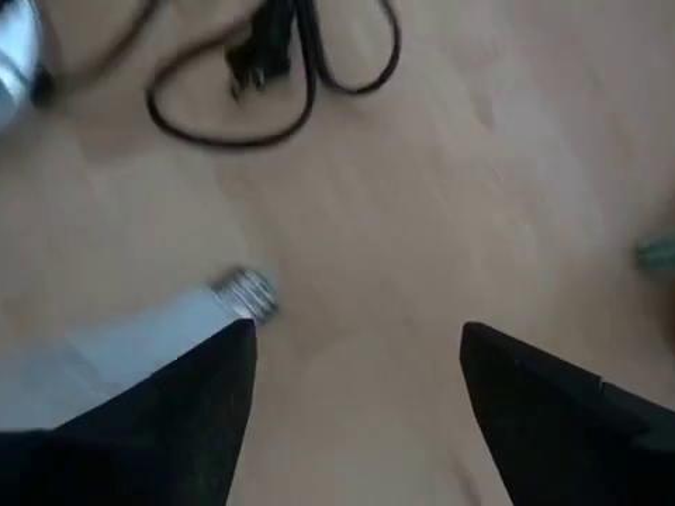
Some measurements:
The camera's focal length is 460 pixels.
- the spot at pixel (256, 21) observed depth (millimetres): 200
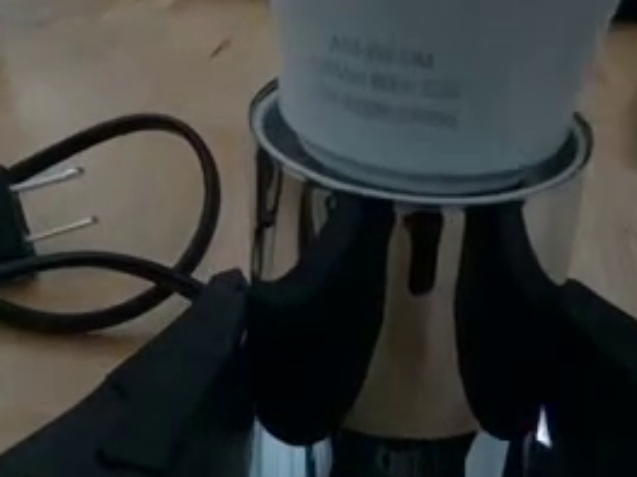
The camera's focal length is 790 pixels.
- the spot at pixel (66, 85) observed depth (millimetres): 288
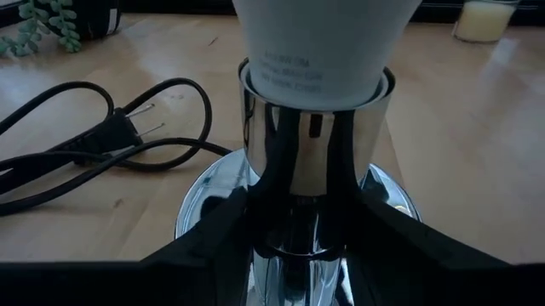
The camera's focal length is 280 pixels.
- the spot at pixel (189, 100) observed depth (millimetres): 208
